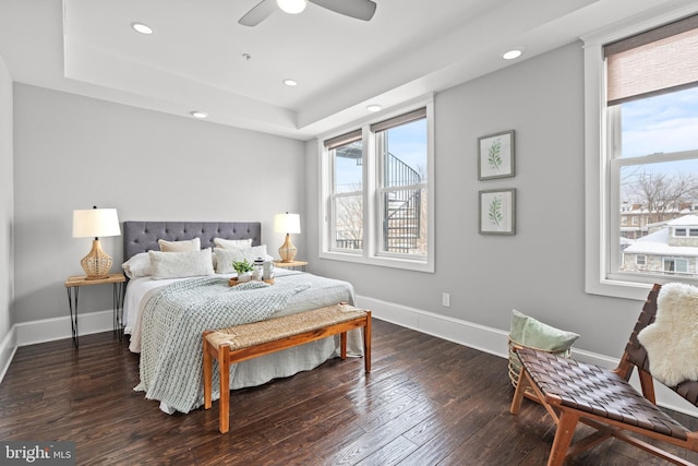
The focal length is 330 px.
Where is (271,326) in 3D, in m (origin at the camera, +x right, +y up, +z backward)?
(-0.54, -0.65, -2.28)

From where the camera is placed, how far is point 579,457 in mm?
1683

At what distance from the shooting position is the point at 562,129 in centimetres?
254

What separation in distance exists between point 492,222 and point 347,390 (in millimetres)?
1895

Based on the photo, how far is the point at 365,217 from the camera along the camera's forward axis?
428 centimetres

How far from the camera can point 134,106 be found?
3.74m

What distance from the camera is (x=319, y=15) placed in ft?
8.54

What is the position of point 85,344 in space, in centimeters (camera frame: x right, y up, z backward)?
(-257, -108, -321)

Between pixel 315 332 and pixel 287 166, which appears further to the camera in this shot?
pixel 287 166

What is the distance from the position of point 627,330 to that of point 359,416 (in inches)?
75.7

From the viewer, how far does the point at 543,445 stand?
5.78 ft

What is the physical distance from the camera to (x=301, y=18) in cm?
263

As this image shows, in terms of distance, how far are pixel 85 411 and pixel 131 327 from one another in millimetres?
1159

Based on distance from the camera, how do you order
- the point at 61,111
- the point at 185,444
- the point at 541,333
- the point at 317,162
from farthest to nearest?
the point at 317,162
the point at 61,111
the point at 541,333
the point at 185,444

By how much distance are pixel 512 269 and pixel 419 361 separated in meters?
1.14

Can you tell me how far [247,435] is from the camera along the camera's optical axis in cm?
185

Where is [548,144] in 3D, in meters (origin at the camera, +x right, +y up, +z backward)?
(1.58, 0.70, -2.62)

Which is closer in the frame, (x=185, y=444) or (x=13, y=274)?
(x=185, y=444)

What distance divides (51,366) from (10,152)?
1.95m

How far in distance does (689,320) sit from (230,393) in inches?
105

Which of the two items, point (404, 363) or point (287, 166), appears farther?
point (287, 166)

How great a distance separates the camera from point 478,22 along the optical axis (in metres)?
2.62

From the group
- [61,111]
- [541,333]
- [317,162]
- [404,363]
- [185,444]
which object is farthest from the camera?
[317,162]
